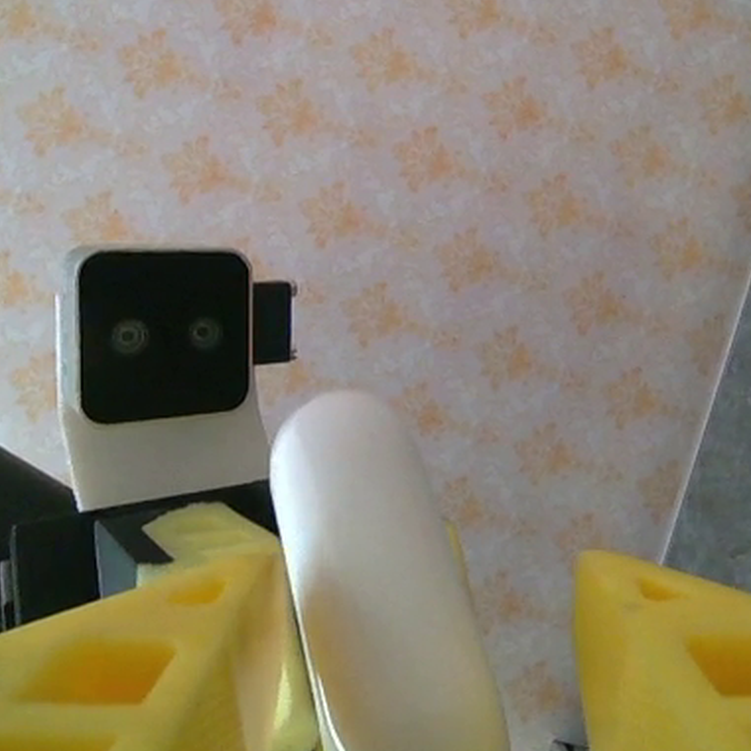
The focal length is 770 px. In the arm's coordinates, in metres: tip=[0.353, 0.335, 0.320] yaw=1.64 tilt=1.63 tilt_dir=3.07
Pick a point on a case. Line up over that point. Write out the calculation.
Case: at (369, 560)
Going straight down, the gripper lands at: (428, 586)
Offset right in the picture ≈ 0.001 m
Offset up in the picture ≈ 0.000 m
Picture right, in the arm's axes = (cos(yaw), sin(yaw)) = (cos(1.64), sin(1.64)) = (-0.069, 0.998)
Picture up, in the arm's axes = (-sin(yaw), cos(yaw)) = (-0.998, -0.069)
Move = offset right * picture right + offset up * picture up = 0.001 * (-0.069, 0.998) + 0.000 * (-0.998, -0.069) = (0.000, 0.001) m
Goal = tip + move = (0.353, 0.335) + (0.000, 0.001) = (0.353, 0.336) m
Length of the move = sqrt(0.000^2 + 0.001^2) = 0.001 m
Already lined up (within 0.02 m)? 0.001 < 0.02, so yes
